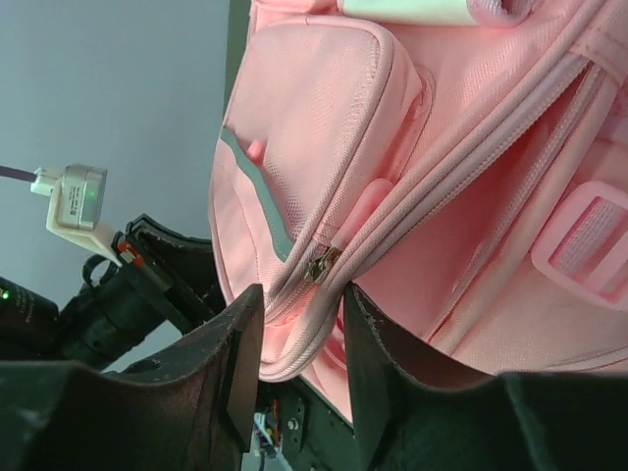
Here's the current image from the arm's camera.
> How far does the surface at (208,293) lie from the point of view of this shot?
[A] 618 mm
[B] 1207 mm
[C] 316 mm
C
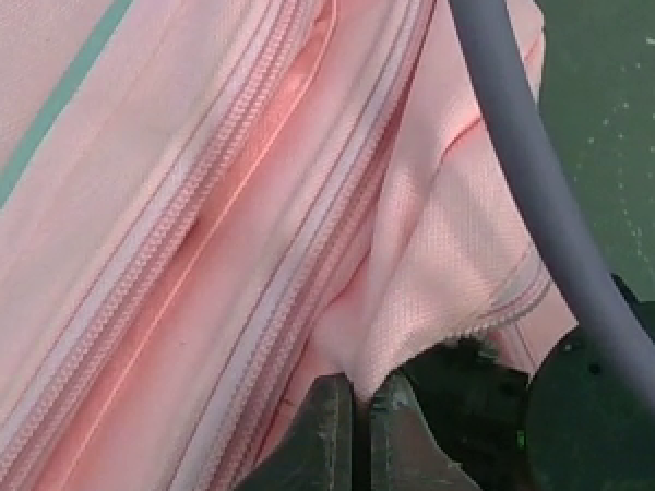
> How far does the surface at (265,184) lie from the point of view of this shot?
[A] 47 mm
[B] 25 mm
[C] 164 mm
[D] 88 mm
C
